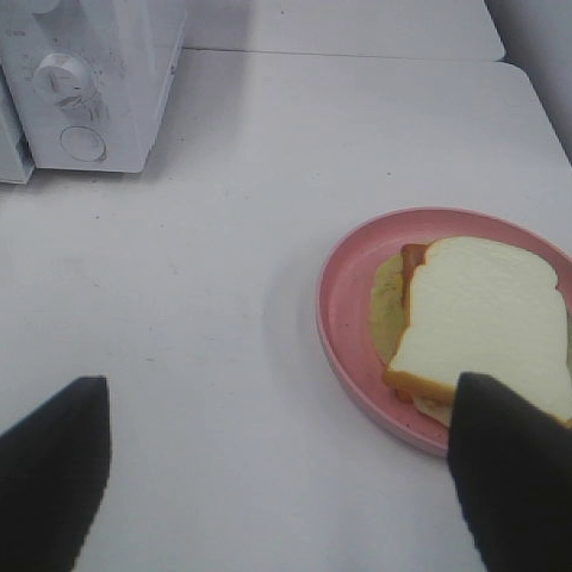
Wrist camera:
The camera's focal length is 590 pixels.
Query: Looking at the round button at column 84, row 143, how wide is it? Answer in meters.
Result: Around 0.036m, I'd say.
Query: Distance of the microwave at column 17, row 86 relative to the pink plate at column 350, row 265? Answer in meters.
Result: Straight line: 0.290m.
